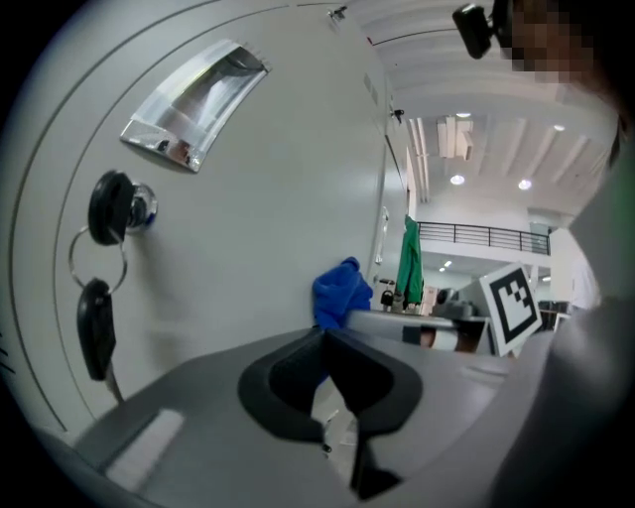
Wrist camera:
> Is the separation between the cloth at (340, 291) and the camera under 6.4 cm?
No
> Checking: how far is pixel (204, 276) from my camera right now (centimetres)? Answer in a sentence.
The distance from the camera to pixel (204, 276) is 6.5 cm.
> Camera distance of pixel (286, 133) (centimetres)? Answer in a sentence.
The z-distance from the camera to pixel (286, 133) is 8.9 cm.
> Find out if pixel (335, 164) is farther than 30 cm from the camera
No
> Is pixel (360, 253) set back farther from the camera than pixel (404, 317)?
Yes
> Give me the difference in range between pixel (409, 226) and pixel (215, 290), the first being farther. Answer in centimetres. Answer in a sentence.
The camera's distance to pixel (409, 226) is greater than its distance to pixel (215, 290) by 108.0 cm.
